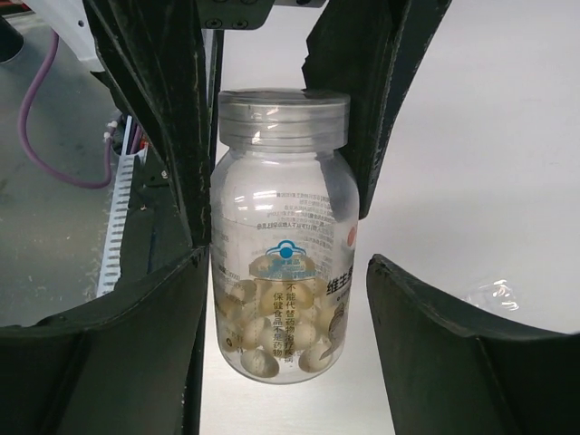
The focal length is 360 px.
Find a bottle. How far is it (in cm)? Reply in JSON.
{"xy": [285, 194], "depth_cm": 9.8}
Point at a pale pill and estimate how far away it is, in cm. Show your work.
Location: (260, 364)
Opposite edges: (241, 354), (277, 372)
Apparent span = √((277 - 241)² + (372 - 354)²) = 40 px
True span ≈ 1.3 cm
Distance from the camera = focal length · true span / apparent span = 360 · 1.3 / 40 = 11.7 cm
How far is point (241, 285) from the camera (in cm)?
10.6
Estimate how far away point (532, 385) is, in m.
0.051
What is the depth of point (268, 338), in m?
0.110
